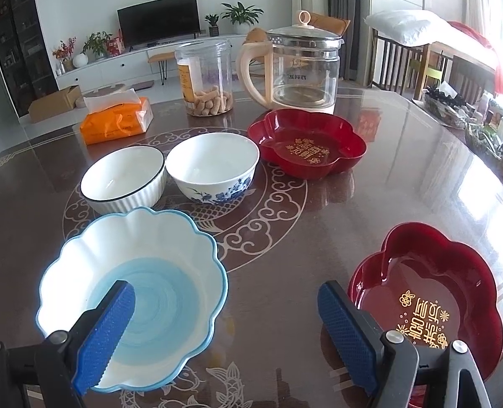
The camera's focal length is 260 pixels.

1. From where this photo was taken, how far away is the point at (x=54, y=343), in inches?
2.2 inches.
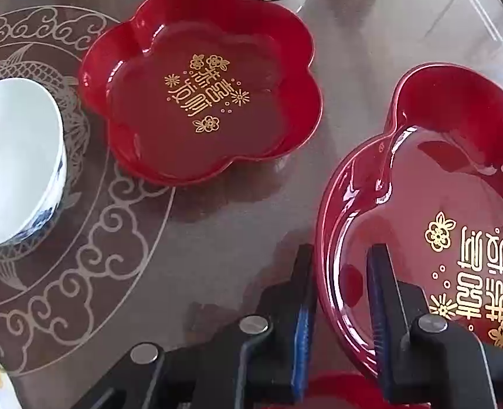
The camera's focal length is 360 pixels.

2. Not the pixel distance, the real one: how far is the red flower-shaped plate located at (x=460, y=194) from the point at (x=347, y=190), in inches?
2.6 inches.
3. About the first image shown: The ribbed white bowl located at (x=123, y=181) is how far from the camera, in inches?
12.5 inches.
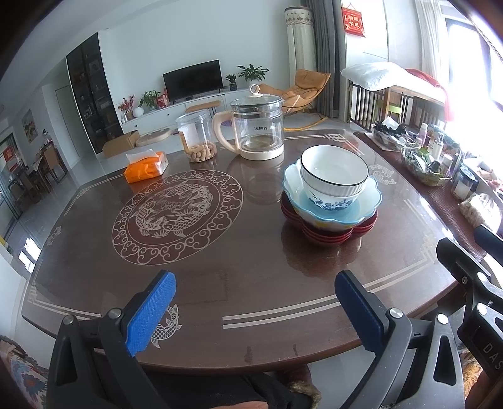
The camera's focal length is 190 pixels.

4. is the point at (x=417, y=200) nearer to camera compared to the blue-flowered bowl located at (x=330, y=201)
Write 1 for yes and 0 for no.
0
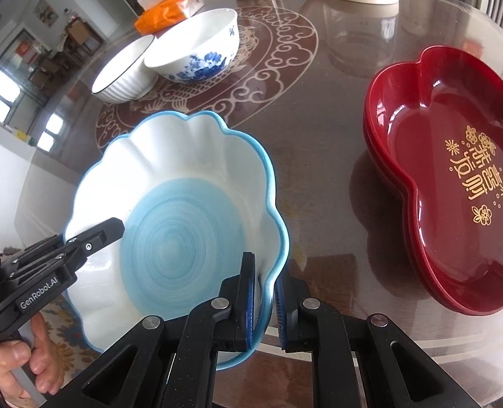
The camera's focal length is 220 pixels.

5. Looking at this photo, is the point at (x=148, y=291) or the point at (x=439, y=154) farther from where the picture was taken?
The point at (x=148, y=291).
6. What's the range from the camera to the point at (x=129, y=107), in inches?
10.4 inches.
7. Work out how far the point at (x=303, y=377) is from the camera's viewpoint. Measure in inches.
4.3 inches.
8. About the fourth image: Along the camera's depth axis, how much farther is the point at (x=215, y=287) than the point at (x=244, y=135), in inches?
1.0 inches.
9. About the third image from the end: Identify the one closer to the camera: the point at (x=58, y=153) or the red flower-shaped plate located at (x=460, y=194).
The red flower-shaped plate located at (x=460, y=194).
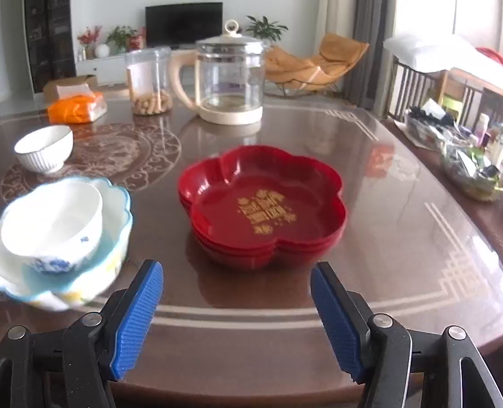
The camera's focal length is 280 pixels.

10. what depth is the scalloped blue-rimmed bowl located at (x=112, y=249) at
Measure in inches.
8.0 inches.
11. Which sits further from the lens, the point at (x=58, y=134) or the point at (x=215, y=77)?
The point at (x=215, y=77).
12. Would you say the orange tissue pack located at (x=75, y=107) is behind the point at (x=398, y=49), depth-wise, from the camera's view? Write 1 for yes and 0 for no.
0
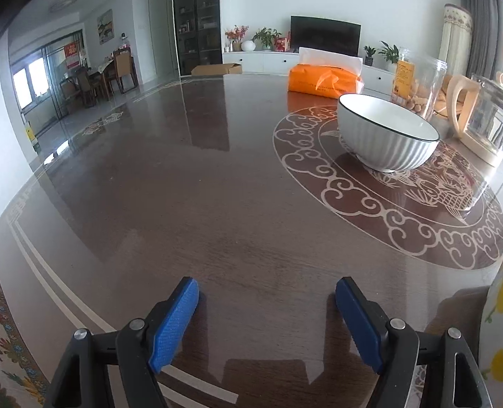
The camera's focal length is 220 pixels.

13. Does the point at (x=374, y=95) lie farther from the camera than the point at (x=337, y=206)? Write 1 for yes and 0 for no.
1
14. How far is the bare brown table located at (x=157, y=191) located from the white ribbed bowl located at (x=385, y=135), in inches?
8.0 inches.
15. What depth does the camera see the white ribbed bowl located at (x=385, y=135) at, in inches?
5.7 inches.
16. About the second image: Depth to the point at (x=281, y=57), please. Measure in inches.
11.0 inches.
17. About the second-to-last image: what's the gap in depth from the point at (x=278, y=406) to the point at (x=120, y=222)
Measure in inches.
3.1 inches.
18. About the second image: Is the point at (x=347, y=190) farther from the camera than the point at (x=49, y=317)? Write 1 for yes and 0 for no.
0
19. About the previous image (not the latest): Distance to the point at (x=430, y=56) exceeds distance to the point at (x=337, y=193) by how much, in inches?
38.0 inches.
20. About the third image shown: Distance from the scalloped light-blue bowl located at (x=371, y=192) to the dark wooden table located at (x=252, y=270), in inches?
9.6 inches.
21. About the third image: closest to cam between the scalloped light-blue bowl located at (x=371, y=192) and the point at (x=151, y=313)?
The point at (x=151, y=313).
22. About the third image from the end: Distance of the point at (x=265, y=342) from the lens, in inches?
4.9 inches.
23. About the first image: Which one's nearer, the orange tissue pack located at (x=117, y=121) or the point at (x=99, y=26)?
The orange tissue pack located at (x=117, y=121).
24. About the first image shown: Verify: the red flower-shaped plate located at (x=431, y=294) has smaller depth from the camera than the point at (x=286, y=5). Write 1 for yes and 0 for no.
1
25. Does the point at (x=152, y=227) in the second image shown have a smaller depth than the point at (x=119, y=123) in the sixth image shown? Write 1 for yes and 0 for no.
1
